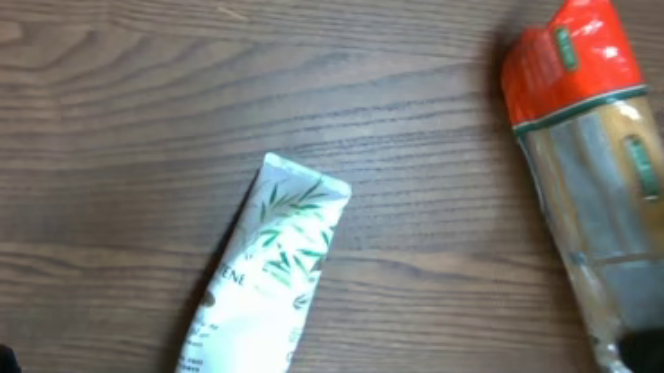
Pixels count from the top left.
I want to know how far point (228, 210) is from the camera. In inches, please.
approximately 13.2 inches
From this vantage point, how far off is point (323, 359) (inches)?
approximately 13.5 inches
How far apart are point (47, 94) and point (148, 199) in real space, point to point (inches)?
approximately 3.2 inches
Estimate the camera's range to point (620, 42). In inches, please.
approximately 11.7 inches
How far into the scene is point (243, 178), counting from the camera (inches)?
approximately 13.3 inches
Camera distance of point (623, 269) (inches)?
approximately 12.0 inches
